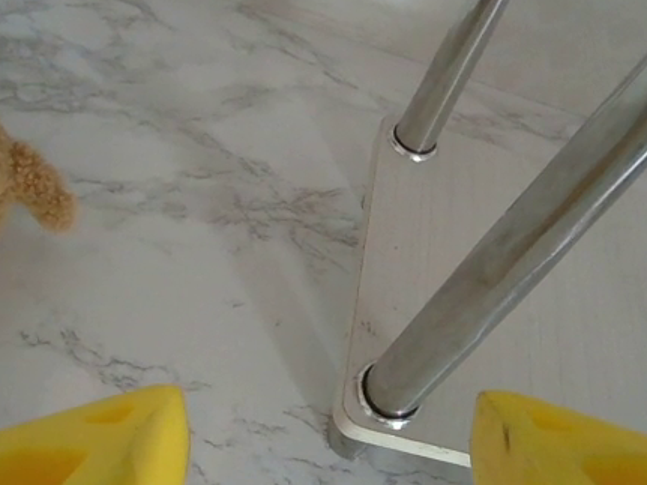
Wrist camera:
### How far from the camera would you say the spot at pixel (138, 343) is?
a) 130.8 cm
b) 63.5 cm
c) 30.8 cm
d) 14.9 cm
c) 30.8 cm

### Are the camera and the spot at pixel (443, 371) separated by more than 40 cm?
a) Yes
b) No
b) No

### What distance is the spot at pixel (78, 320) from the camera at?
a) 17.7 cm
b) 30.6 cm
b) 30.6 cm

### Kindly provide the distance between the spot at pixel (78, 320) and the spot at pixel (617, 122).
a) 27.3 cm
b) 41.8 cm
a) 27.3 cm

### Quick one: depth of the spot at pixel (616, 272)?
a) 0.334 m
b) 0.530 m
a) 0.334 m

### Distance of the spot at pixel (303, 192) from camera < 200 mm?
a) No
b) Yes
a) No

